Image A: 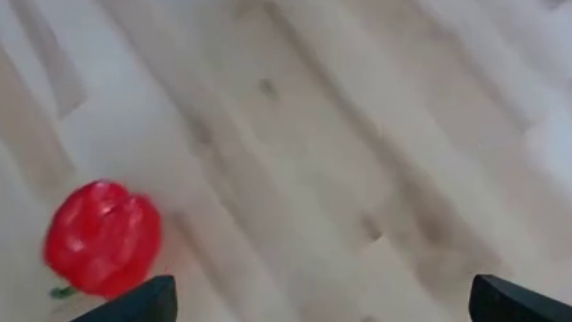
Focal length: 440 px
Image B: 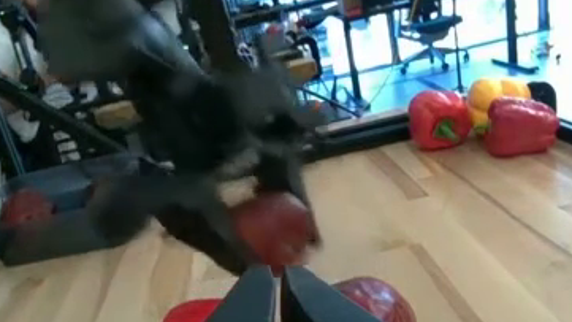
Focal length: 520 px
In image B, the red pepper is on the right.
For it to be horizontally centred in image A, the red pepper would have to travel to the right.
